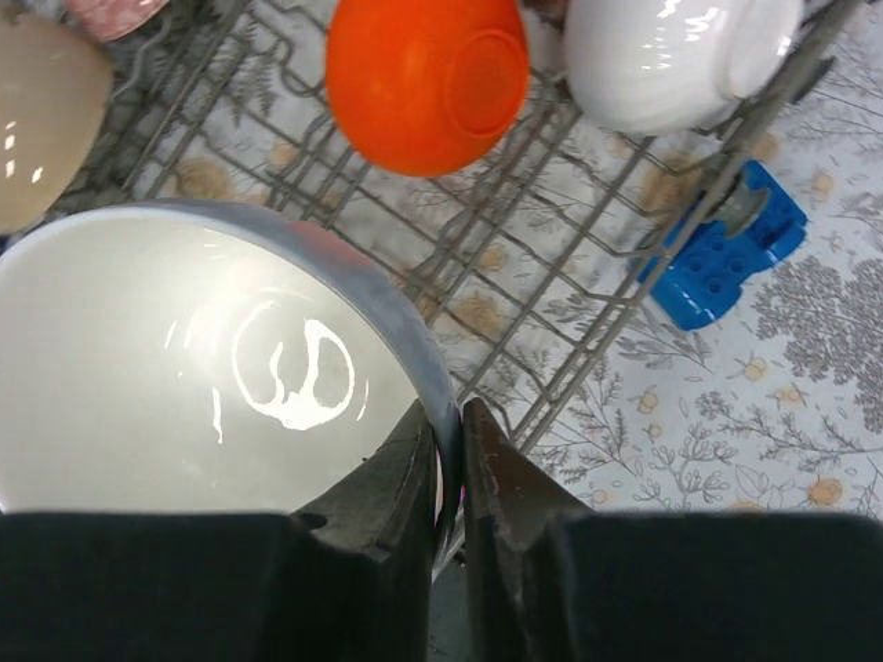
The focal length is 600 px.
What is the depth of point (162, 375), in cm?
17.2
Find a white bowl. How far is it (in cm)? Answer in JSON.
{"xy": [668, 58], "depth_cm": 26.1}
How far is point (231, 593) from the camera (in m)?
0.031
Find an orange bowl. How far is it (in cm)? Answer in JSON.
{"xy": [424, 55], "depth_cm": 26.1}
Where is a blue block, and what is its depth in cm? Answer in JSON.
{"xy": [697, 290], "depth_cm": 32.7}
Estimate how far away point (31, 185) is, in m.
0.285
